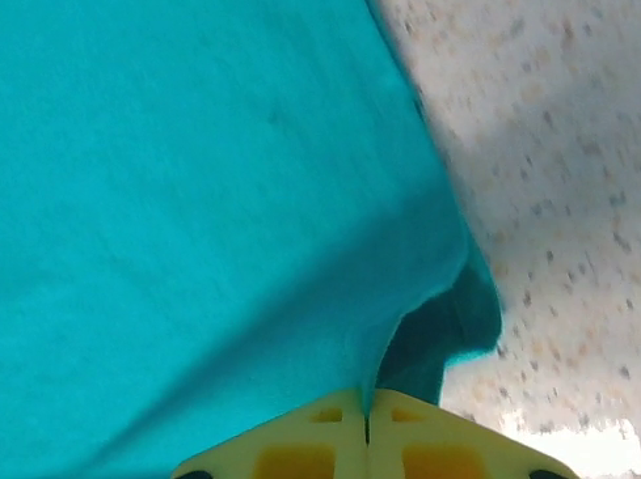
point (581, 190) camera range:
12.3 cm.
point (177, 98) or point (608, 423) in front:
Point (608, 423).
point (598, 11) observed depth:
11.6 cm.
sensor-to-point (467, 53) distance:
13.2 cm.
